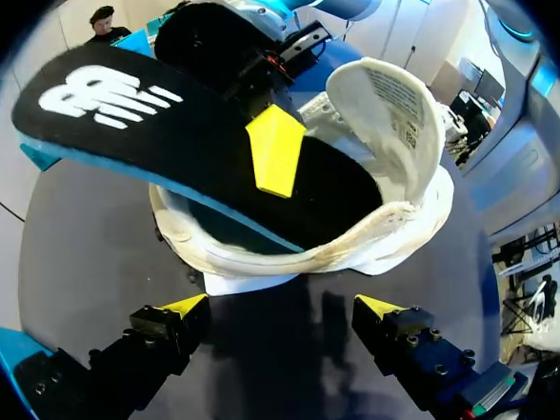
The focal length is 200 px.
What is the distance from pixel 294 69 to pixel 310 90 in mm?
224

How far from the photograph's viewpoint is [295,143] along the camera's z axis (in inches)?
3.69

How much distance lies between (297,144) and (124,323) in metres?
0.235

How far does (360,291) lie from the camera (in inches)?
6.74

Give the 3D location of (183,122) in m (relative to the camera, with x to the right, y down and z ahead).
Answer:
(-0.036, -0.033, 0.065)

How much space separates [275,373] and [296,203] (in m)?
0.152

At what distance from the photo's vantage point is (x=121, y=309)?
14.7cm

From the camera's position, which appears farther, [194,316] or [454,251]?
[454,251]

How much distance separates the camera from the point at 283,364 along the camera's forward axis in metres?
0.140

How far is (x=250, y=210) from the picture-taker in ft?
0.262

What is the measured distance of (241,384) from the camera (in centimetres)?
12.8

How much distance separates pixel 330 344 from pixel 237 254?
13.0 centimetres

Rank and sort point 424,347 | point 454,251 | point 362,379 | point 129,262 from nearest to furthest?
point 424,347, point 362,379, point 129,262, point 454,251

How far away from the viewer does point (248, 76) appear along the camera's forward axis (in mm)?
112

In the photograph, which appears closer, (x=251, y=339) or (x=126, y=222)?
(x=251, y=339)

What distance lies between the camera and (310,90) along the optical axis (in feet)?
1.019

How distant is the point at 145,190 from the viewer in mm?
210

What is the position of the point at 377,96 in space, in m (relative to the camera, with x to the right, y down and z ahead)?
(0.051, -0.061, 0.086)

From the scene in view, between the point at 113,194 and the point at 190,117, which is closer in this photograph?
the point at 190,117

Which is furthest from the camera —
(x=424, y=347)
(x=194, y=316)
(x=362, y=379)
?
(x=362, y=379)

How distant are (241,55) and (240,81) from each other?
0.020 meters

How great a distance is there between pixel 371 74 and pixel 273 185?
0.248 feet

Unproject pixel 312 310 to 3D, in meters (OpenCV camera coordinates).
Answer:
(0.030, 0.090, 0.164)
